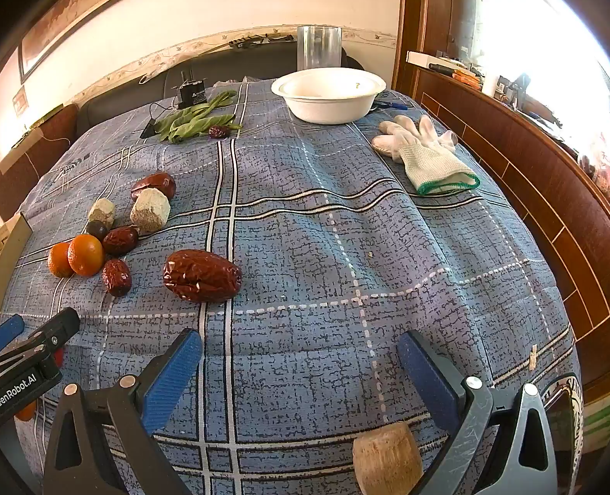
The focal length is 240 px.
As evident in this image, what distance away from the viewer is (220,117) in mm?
269

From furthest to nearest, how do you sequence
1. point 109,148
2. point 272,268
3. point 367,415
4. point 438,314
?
point 109,148 → point 272,268 → point 438,314 → point 367,415

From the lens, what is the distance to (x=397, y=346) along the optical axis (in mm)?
103

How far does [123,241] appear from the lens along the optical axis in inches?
5.40

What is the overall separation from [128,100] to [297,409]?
1.60 meters

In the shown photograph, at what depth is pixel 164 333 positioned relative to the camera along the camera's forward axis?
107 mm

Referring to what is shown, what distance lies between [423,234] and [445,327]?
0.06 m

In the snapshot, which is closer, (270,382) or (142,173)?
(270,382)

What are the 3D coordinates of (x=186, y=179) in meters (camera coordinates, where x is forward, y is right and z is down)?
(0.201, -0.112, -0.066)

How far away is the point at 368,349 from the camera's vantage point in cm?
10.5

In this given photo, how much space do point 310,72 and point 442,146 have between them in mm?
231

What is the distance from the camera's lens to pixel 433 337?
10.3cm

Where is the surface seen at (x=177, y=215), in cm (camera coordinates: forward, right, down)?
(16.8, -10.1, -2.7)

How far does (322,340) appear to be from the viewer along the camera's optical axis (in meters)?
0.11

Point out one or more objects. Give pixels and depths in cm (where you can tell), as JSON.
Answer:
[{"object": "pale chunk", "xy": [387, 460]}, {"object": "white bowl", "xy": [329, 97], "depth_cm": 22.1}, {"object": "big red date", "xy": [202, 275], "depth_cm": 11.2}, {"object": "clear glass", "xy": [319, 46]}]

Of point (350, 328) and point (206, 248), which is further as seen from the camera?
point (206, 248)

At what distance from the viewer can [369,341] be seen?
0.11 m

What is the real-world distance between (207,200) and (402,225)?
0.15 metres
